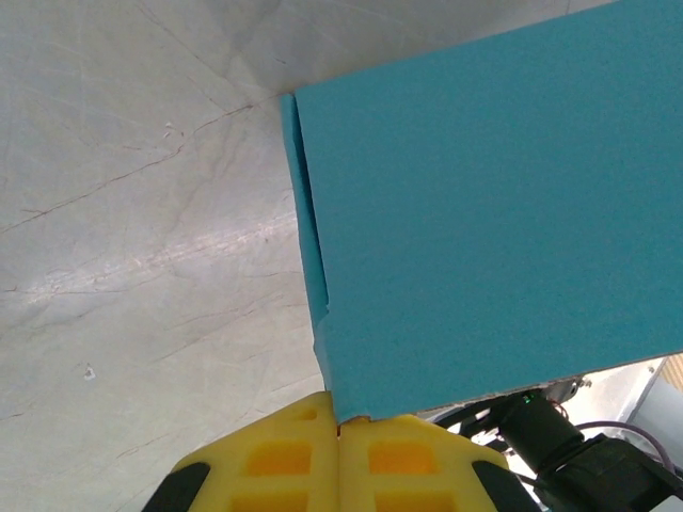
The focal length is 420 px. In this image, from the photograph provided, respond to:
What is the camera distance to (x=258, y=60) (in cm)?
17.6

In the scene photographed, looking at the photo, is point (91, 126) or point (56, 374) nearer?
point (91, 126)

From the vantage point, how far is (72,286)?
0.626 feet

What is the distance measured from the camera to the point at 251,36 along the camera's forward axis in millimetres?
170

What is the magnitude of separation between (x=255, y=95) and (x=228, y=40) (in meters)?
0.024

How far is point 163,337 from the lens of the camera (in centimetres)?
22.6

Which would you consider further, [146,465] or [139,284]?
[146,465]

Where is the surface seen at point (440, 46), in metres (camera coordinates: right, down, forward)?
(0.052, -0.106, 0.208)

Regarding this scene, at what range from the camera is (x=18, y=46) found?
0.466ft

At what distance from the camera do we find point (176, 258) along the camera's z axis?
206 mm

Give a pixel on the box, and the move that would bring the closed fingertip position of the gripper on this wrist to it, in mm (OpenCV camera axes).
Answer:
(491,214), offset (38, -46, 12)

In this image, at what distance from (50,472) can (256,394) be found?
0.123 m

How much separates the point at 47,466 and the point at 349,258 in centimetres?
24.2

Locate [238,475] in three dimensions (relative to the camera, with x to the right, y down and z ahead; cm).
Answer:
(-1.4, 3.2, 6.1)

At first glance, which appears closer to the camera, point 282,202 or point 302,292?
point 282,202

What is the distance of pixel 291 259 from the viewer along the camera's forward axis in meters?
0.235

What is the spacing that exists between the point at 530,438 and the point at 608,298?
0.382 m

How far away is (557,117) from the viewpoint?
0.113m
